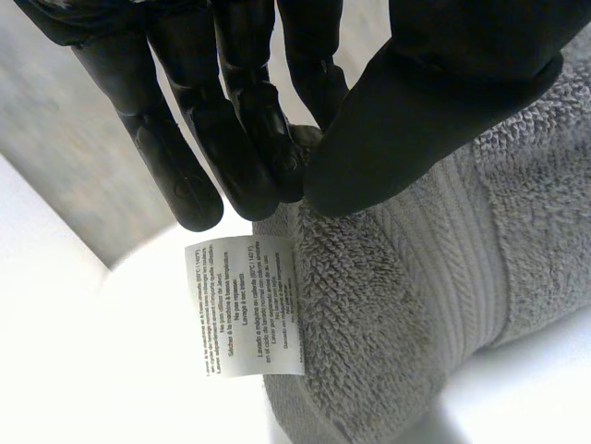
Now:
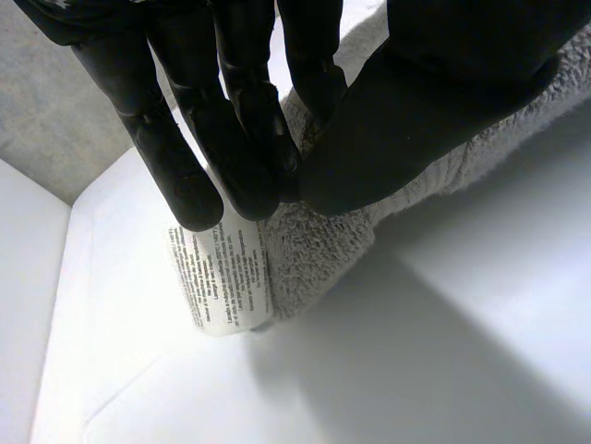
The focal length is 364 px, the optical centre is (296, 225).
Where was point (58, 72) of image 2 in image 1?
[131, 149]
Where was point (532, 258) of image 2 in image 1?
out of view
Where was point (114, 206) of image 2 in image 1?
[148, 284]
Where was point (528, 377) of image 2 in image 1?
out of view
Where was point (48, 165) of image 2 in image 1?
[100, 228]
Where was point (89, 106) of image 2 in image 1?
[150, 181]
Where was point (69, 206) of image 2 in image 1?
[107, 268]
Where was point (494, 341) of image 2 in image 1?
out of view
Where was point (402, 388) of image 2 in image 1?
out of view
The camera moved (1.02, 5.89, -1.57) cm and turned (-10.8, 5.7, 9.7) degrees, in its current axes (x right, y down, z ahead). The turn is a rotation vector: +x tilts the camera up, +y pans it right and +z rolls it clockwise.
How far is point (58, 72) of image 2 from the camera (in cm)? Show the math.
In image 1: (131, 149)
Lens distortion: small
Corrected for the turn = (131, 149) rotated by (10.8, -5.7, -9.7) degrees = (57, 104)
Parallax in y = 104 - 72 = 32 px
Pixels from centre = 104 - 225 = -121 px
Depth = (focal length * move down - pixels from centre * move ahead) / parallax = (364 * 5.89 - (-121) * (-1.57)) / 32 = (2143.96 - 189.97) / 32 = 1953.99 / 32 = 61.1 cm
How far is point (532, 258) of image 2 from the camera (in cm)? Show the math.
In image 1: out of view, so can't triangulate
Estimated depth: about 19.3 cm
